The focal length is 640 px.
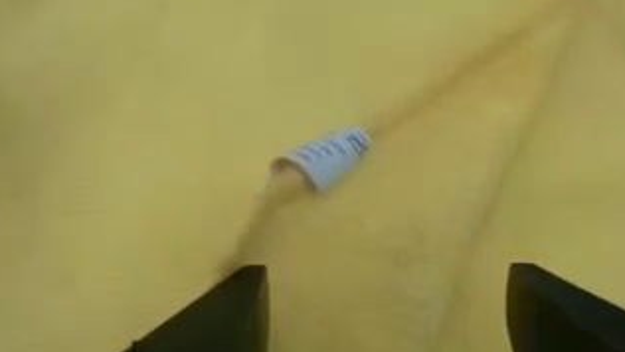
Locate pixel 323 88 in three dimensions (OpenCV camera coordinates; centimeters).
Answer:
(0.3, -2.2, 16.4)

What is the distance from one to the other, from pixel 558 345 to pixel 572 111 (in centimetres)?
10.2

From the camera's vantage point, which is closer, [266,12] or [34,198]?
[34,198]

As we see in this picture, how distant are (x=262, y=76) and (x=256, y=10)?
0.069 feet

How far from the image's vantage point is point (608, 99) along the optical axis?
0.175 meters

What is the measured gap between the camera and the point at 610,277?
0.500ft

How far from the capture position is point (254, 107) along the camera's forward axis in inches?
6.30

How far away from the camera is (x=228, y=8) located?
0.566 feet

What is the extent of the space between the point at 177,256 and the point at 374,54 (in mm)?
74

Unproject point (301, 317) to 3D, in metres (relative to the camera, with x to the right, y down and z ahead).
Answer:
(-0.002, 0.031, 0.138)

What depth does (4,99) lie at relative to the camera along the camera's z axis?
154 mm

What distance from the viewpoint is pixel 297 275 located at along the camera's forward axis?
0.466ft

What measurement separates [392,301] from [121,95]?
0.268 feet

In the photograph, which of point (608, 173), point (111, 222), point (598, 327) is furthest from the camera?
point (608, 173)

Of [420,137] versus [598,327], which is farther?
[420,137]

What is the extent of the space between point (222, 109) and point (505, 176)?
7.3cm

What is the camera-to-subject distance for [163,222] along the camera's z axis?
0.145 m

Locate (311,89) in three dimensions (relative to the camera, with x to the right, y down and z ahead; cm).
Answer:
(0.0, -2.2, 16.4)

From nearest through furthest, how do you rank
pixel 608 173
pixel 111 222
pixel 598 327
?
pixel 598 327, pixel 111 222, pixel 608 173

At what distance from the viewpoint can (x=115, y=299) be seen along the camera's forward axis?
13.7 cm

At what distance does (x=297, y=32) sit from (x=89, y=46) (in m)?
0.053

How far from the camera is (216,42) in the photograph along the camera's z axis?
16.7cm
